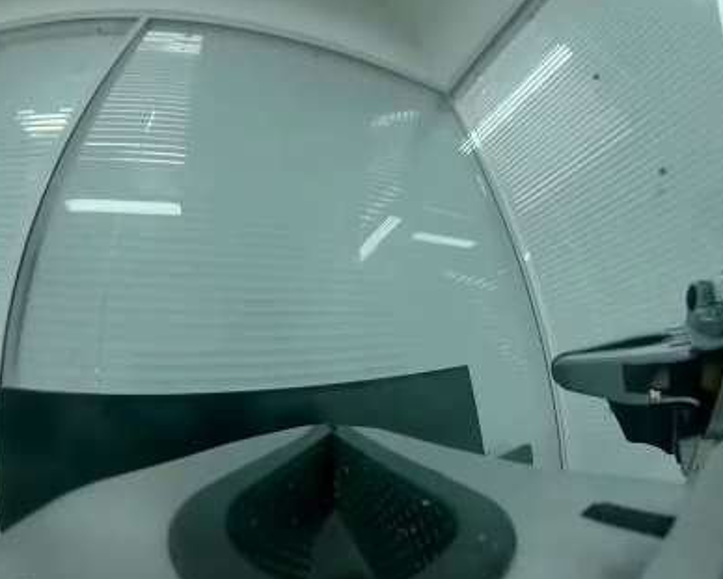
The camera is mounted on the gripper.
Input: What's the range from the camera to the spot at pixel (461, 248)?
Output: About 77.0 centimetres.
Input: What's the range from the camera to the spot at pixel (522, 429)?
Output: About 65.4 centimetres.
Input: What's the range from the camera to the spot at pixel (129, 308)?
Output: About 36.6 centimetres.
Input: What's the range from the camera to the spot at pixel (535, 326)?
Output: About 81.8 centimetres.
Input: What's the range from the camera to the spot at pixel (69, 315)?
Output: About 31.3 centimetres.
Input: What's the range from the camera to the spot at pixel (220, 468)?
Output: About 6.8 centimetres.
